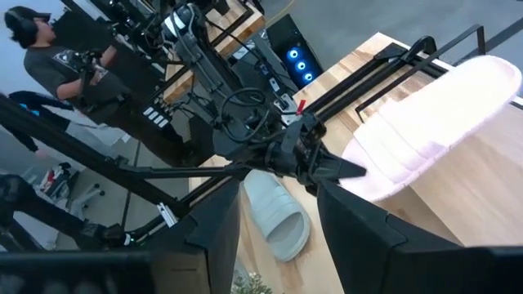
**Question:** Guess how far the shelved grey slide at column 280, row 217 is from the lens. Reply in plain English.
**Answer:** From the viewpoint of this photo, the shelved grey slide at column 280, row 217 is 21.1in away.

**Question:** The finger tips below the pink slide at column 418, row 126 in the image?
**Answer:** Yes.

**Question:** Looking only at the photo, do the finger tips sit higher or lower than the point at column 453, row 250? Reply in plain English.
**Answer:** In the photo, the finger tips appear higher than the point at column 453, row 250.

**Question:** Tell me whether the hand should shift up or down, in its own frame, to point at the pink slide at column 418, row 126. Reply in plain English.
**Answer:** For pointing at the pink slide at column 418, row 126, the required vertical shift in gripper coordinates is down.

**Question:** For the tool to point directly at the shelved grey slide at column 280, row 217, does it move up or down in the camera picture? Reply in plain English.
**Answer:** Judging by the wrist camera, the tool tip reaches alignment with the shelved grey slide at column 280, row 217 by moving down.

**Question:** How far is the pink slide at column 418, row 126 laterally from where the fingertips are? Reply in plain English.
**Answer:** The left/right gap between the gripper fingers and the pink slide at column 418, row 126 measures 7.3in right.

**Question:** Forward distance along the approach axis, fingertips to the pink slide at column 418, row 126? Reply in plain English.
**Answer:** Moving straight along its axis, the tool tip reaches the level of the pink slide at column 418, row 126 after 8.7in.

